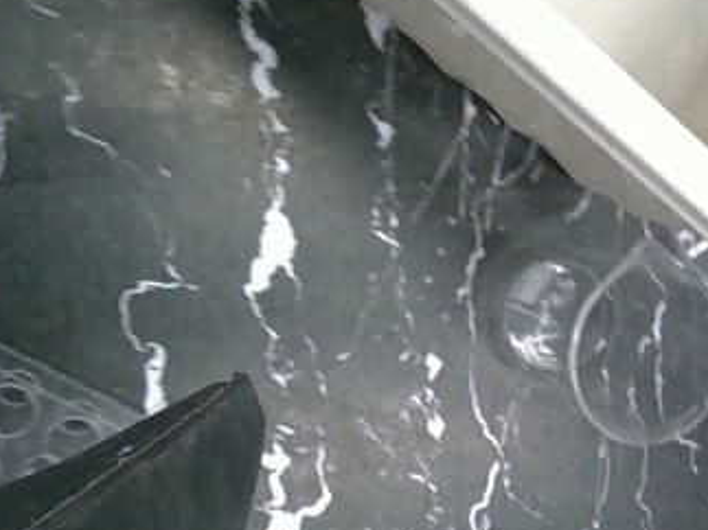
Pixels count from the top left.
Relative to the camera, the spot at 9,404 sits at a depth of 30.0 cm.
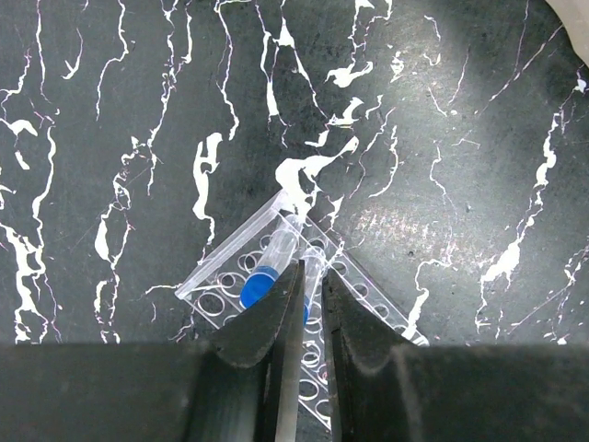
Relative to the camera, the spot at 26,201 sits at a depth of 25.2 cm.
